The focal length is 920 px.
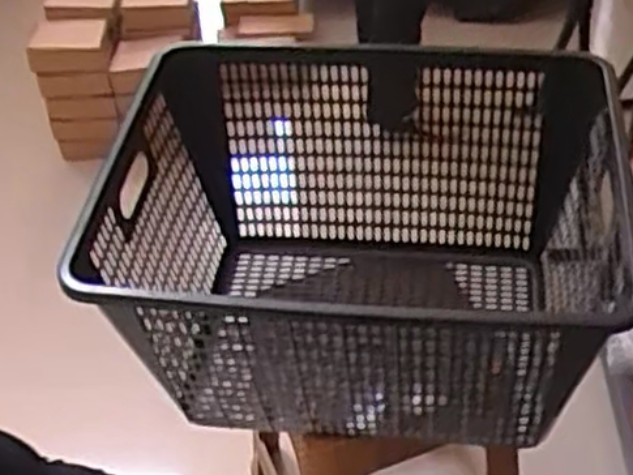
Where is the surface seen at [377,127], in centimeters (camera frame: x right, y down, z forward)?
(7.9, -14.2, 118.6)

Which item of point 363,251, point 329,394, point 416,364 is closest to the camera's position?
point 416,364

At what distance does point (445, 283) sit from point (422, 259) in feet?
0.158

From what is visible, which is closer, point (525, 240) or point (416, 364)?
point (416, 364)

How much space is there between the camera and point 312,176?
1.256 metres

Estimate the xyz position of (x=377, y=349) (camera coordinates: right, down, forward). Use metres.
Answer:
(0.060, 0.108, 0.889)

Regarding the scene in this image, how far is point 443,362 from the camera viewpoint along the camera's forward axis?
897mm

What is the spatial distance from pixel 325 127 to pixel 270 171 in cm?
10.7

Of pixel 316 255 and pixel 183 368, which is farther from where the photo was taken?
pixel 316 255

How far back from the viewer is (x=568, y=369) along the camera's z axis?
90.7 cm

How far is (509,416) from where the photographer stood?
992 mm

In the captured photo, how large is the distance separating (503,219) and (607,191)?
0.480ft

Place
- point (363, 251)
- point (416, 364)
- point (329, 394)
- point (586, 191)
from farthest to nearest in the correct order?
point (363, 251), point (586, 191), point (329, 394), point (416, 364)

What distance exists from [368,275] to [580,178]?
323 millimetres

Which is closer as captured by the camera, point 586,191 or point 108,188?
point 108,188

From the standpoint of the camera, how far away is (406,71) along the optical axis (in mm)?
1116

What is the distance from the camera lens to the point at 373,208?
1.271 m

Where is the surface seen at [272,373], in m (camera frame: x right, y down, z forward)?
(-0.047, 0.145, 0.987)

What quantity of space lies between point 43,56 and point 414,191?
3.156 ft

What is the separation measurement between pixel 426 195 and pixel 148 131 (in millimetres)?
391

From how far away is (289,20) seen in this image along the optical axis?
7.463ft

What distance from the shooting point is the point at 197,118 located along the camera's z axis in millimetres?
1200

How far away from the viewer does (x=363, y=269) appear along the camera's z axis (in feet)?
4.247
